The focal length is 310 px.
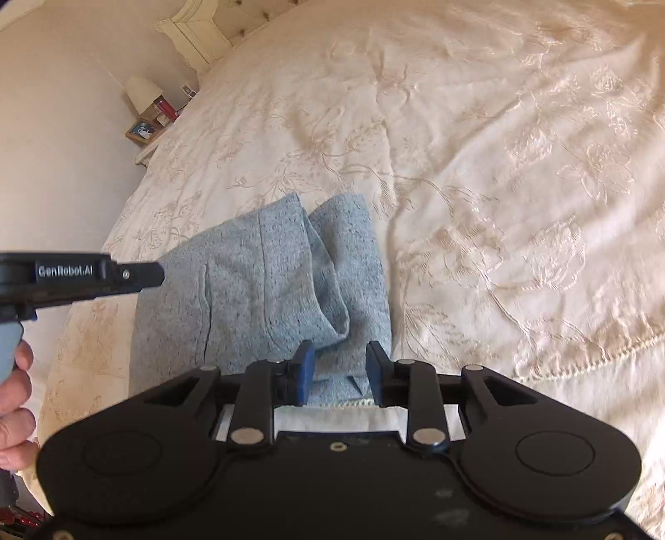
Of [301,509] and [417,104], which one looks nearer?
[301,509]

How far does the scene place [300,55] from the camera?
29.91 inches

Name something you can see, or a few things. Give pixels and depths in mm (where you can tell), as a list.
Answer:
- pants (258, 290)
- headboard (199, 33): 1202 mm

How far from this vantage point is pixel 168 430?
52mm

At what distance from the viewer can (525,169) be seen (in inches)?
8.93

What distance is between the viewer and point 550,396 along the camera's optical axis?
0.139 m

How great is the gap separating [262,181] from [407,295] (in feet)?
0.934

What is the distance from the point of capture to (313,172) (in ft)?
1.202

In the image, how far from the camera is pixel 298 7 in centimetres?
107.2

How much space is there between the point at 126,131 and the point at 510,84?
2.063 metres

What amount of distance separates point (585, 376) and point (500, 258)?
10.5cm

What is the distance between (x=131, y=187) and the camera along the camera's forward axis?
1524 millimetres

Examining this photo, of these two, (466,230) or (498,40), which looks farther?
(498,40)

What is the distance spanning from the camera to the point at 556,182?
0.206 metres

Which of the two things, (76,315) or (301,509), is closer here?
(301,509)

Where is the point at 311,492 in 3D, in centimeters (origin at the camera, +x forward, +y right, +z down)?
(4.2, -0.4, 3.7)

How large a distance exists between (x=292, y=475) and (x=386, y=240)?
0.223 m

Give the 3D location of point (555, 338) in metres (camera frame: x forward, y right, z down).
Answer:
(0.155, 0.135, 0.043)
